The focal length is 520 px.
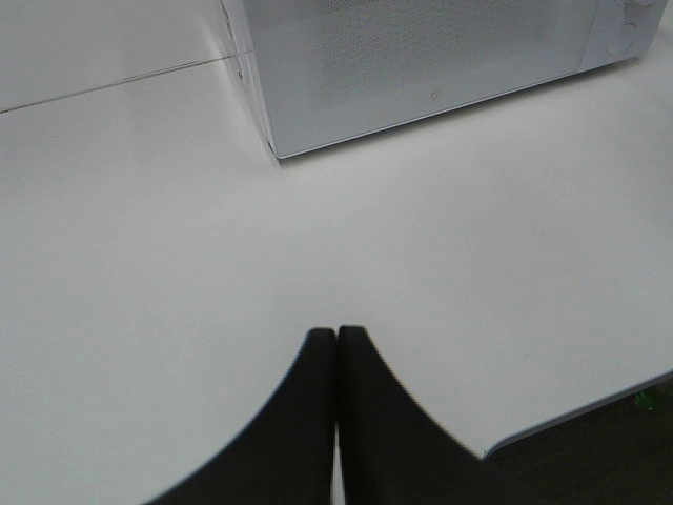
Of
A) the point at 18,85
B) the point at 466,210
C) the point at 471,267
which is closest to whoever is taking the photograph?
the point at 471,267

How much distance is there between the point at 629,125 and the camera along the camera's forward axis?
1.797 ft

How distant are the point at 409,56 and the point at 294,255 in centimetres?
21.9

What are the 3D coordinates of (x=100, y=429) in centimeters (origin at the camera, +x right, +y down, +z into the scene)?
(-16.7, 14.3, 37.5)

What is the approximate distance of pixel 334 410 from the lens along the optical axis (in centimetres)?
9.5

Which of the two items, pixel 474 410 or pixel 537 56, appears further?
pixel 537 56

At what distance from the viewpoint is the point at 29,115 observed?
25.37 inches

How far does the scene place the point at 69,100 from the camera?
661 millimetres

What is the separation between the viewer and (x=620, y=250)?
1.454 feet

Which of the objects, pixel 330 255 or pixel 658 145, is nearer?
pixel 330 255

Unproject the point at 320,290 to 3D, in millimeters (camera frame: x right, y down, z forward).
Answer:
(-12, 52, 439)

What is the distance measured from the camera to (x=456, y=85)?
0.54 meters

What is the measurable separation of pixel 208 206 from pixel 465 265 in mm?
254

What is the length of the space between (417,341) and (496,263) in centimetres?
10.3

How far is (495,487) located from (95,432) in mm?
383

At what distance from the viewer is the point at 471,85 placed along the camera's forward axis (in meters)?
0.55

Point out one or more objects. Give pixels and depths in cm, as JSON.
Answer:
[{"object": "microwave", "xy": [421, 63], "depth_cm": 50.7}]

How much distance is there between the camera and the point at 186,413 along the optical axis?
1.237 ft
